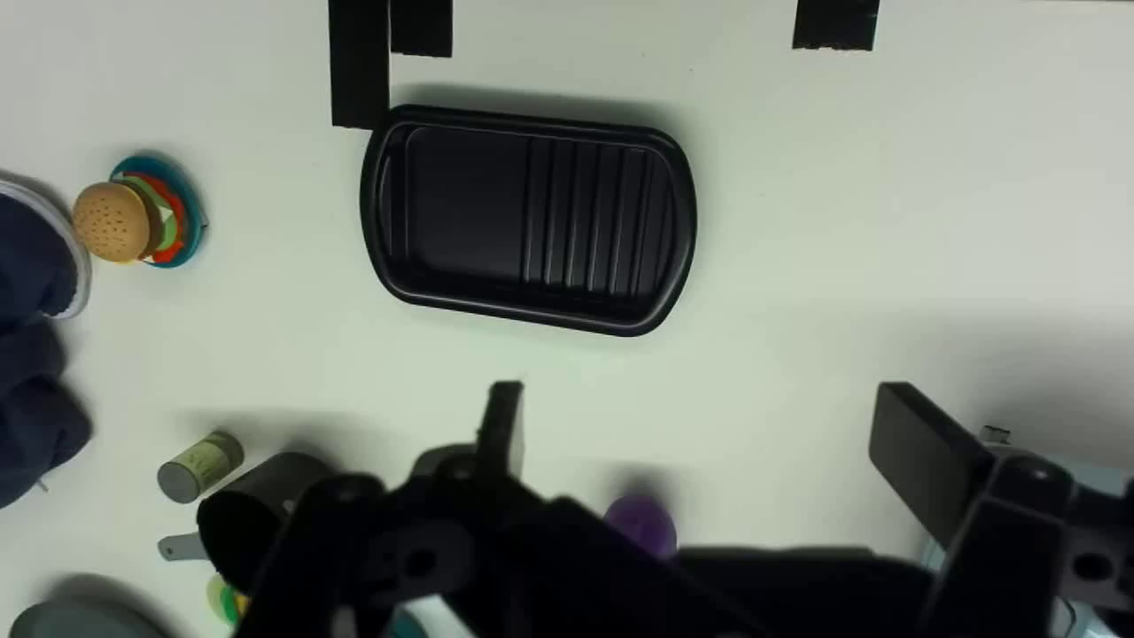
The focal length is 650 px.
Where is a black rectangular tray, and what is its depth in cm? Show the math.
Location: (529, 211)
Endpoints: (360, 204), (694, 238)
Apparent size = √((694 − 360)² + (238 − 204)²) = 336 px
Real size ≈ 25.5 cm
Distance = focal length × real size ÷ apparent size = 650 × 25.5 ÷ 336 = 49.3 cm
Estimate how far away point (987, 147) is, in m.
0.420
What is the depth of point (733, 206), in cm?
46.7
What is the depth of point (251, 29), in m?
0.505
